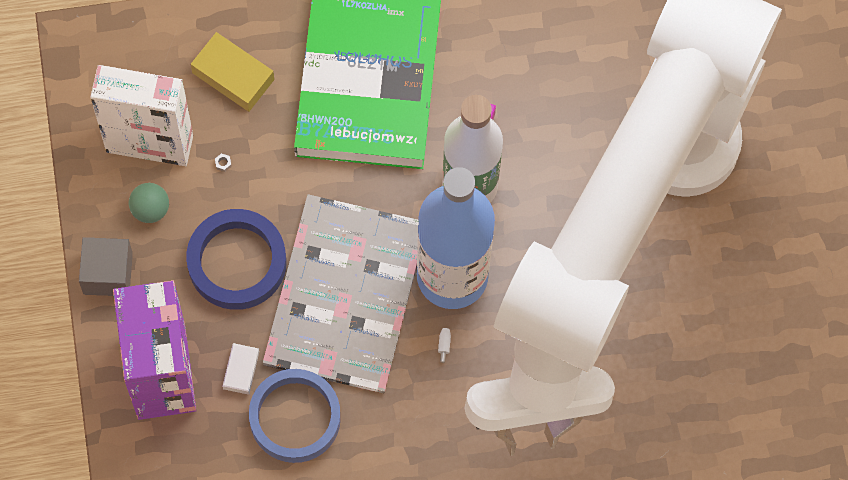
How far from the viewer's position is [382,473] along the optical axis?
2883mm

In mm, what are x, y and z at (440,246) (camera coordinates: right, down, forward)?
(16, 6, 2756)

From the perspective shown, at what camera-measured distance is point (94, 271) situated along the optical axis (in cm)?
289.5

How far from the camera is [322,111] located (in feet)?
9.746

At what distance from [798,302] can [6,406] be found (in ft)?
4.365

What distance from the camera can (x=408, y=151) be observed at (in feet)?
9.705

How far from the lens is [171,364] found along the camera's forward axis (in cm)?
274.8

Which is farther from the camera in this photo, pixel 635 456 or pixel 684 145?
pixel 635 456

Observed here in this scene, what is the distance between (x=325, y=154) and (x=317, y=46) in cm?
11.8

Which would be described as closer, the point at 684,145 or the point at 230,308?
the point at 684,145

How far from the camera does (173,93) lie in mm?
2828

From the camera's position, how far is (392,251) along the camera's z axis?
2.946m

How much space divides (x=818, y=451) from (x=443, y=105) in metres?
0.545

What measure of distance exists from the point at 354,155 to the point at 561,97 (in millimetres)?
235

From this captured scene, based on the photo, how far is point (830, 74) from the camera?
3024 mm

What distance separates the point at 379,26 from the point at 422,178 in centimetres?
17.2

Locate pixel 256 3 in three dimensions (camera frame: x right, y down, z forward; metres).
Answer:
(-0.183, -0.258, 3.042)

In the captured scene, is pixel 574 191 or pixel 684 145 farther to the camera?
pixel 574 191

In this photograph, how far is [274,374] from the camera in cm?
288.9

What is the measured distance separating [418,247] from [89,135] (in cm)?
40.6

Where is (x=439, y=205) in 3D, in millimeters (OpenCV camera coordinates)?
(15, -34, 2728)
